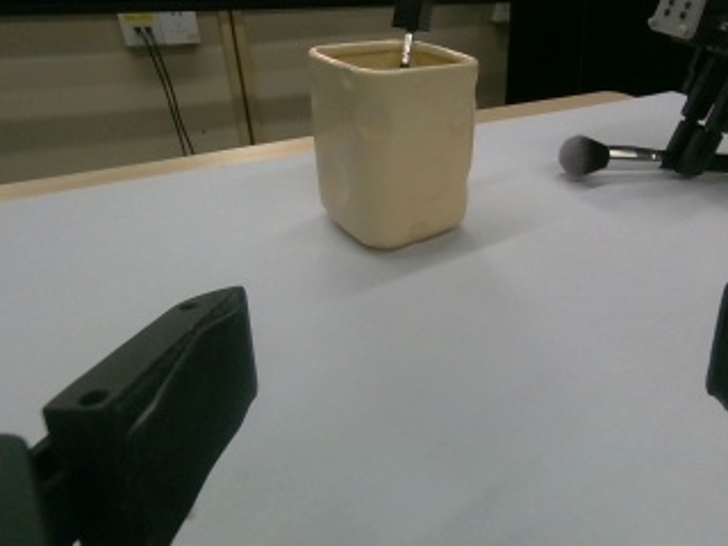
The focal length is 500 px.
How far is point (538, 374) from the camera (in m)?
0.229
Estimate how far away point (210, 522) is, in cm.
16.6
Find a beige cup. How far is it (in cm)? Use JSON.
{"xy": [394, 114], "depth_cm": 25.8}
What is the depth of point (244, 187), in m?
0.382
